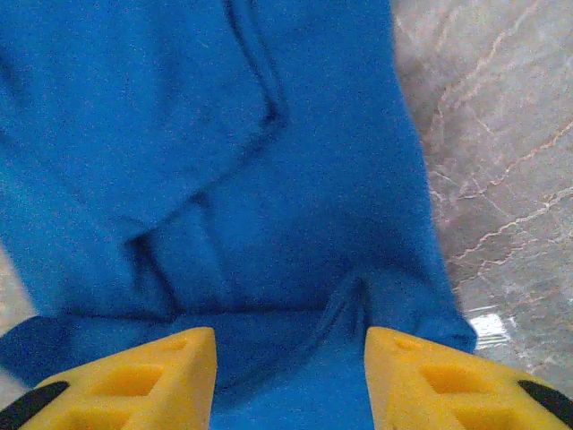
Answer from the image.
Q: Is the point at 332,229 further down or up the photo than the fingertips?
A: up
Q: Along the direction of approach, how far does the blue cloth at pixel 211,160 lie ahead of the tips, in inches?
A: ~3.1 in
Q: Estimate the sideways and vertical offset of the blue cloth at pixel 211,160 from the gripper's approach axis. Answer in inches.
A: left: 1.4 in, then up: 1.0 in
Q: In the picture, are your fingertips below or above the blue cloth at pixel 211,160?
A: below
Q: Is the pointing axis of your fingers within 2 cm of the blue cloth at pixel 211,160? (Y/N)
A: N
